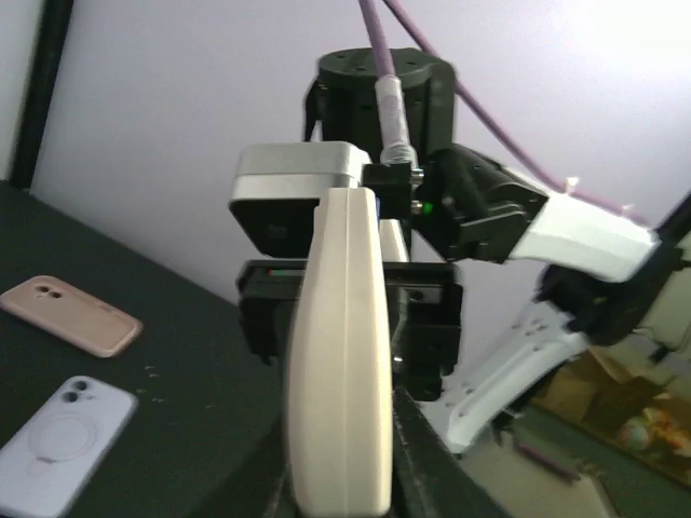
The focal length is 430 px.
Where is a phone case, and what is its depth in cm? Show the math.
Position in the image: (51, 458)
Endpoints: (24, 426), (92, 471)
Span in the image = sqrt((92 - 24)^2 + (471 - 426)^2) = 82 px
Physical span ≈ 8.1 cm
Distance = focal length * physical span / span in the image = 430 * 8.1 / 82 = 42.5 cm
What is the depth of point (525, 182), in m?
0.29
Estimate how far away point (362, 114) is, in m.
0.20
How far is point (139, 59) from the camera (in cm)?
68.5
